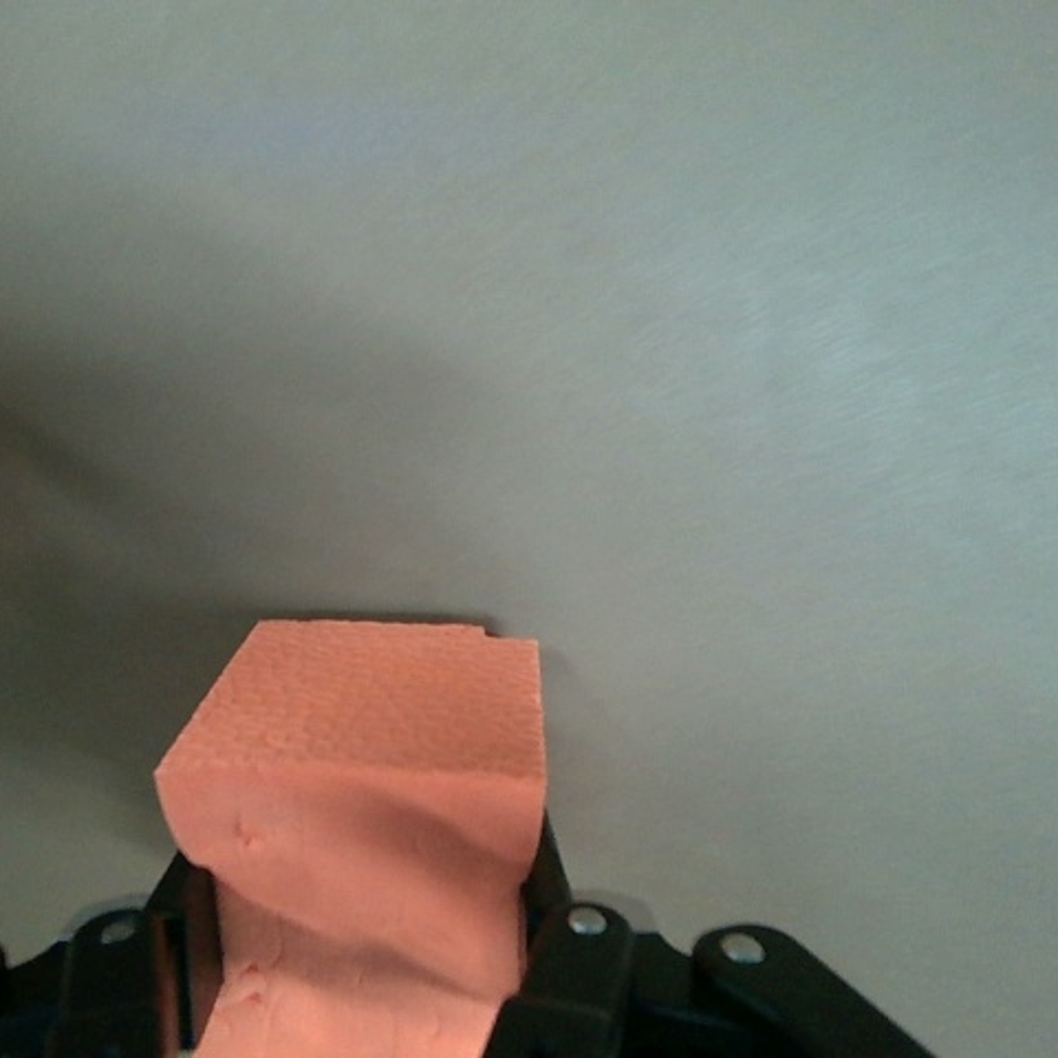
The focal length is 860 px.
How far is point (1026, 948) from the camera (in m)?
0.191
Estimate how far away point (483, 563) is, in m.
0.181
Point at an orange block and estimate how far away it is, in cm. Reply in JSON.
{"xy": [353, 781], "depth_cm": 12.3}
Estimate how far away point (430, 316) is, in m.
0.172
